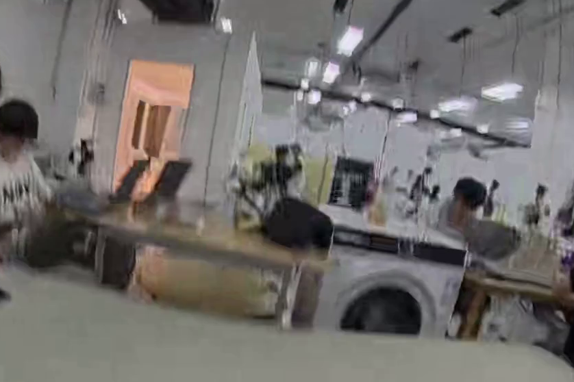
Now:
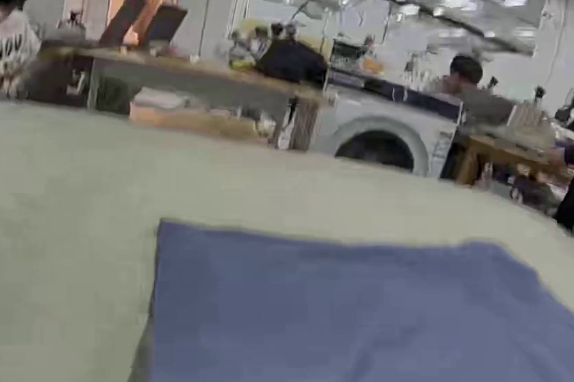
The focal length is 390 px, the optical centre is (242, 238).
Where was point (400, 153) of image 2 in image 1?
[406, 301]
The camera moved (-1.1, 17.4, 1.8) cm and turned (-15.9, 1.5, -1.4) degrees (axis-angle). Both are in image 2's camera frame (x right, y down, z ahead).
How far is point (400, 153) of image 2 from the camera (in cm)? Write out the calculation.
Match in image 1: (406, 301)
Lens distortion: too large to triangulate
Depth ≈ 142.5 cm
